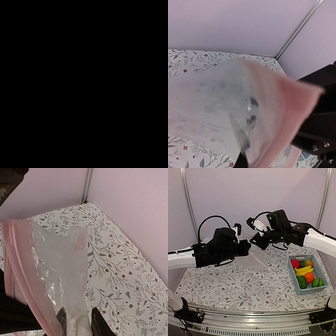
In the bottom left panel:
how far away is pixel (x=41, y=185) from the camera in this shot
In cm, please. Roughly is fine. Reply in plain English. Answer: 53 centimetres.
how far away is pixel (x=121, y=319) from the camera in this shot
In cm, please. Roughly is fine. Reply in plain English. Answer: 36 centimetres.
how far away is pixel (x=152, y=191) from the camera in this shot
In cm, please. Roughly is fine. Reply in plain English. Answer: 39 centimetres.
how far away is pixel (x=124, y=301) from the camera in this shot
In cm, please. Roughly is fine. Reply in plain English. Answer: 40 centimetres.
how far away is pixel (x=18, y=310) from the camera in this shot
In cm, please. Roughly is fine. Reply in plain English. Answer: 7 centimetres.
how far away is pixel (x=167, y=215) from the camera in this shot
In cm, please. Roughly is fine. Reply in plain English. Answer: 38 centimetres.
